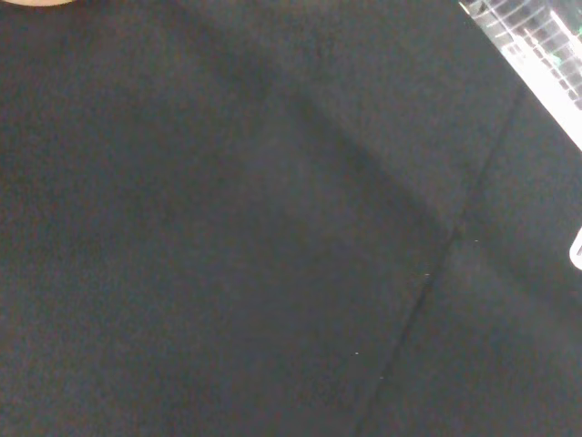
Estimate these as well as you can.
Estimate the camera's range to the surface at (x=47, y=424). [centimetres]
It's 21.4cm away.
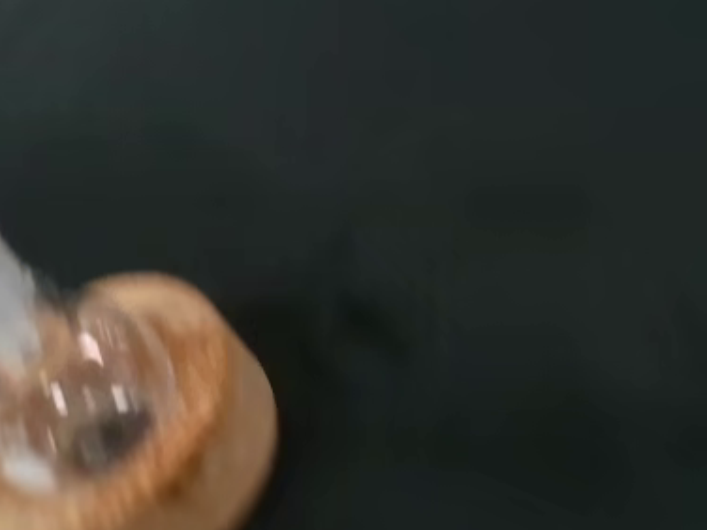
Estimate the camera's range to the surface at (x=109, y=512). [centimetres]
It's 26.0cm away.
